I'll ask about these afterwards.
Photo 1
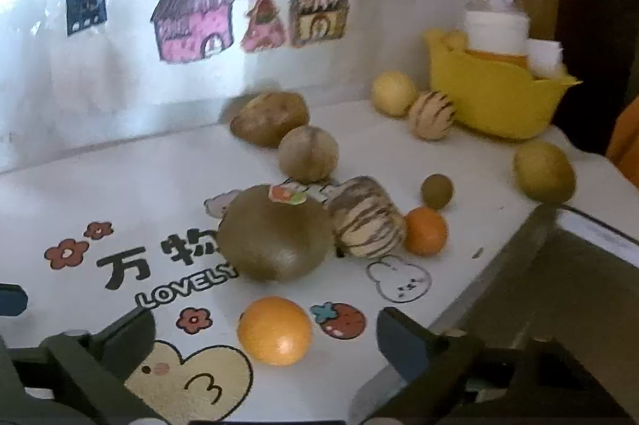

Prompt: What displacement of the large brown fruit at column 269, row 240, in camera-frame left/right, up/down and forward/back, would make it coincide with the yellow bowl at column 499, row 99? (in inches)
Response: right 10.1, up 5.6, forward 6.6

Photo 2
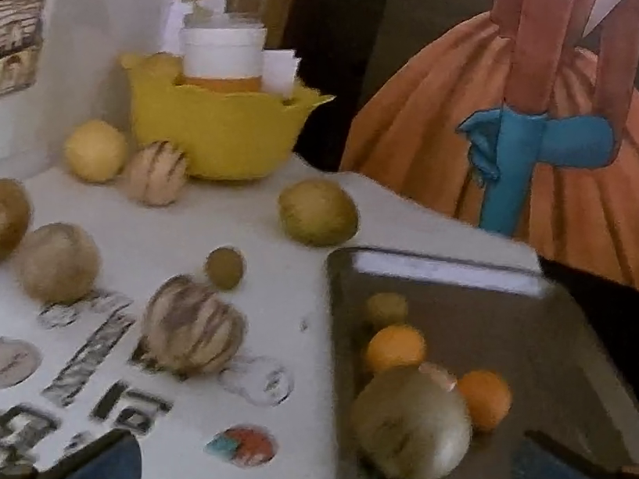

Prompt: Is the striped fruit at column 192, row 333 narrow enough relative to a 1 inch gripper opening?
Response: no

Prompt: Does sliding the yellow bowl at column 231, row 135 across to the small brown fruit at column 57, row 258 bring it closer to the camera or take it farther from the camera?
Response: closer

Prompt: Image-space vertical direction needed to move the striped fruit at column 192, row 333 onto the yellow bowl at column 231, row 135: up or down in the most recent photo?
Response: up

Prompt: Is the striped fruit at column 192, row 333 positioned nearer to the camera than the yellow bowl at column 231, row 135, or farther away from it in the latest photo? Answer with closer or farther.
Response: closer

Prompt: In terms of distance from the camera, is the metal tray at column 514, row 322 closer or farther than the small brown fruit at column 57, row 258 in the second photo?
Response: farther

